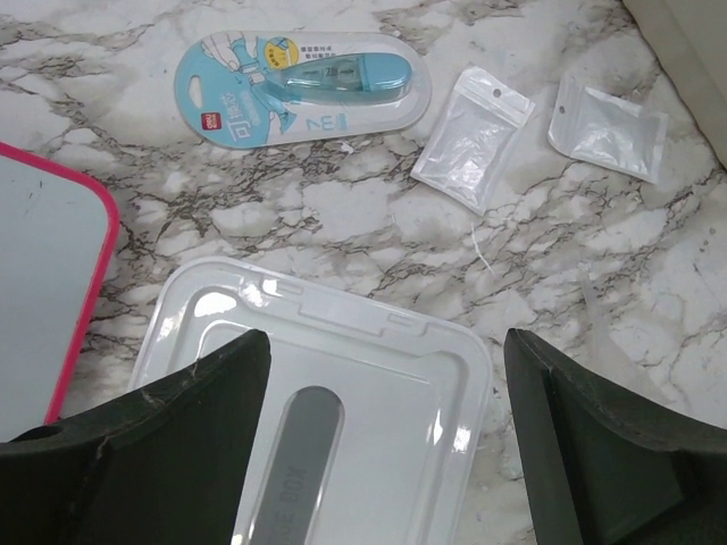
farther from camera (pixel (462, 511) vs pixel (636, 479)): Pixel (462, 511)
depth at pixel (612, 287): 35 cm
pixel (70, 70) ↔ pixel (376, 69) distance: 19 cm
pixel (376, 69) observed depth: 33 cm
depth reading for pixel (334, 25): 35 cm
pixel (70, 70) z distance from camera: 33 cm
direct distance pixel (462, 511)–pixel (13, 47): 41 cm
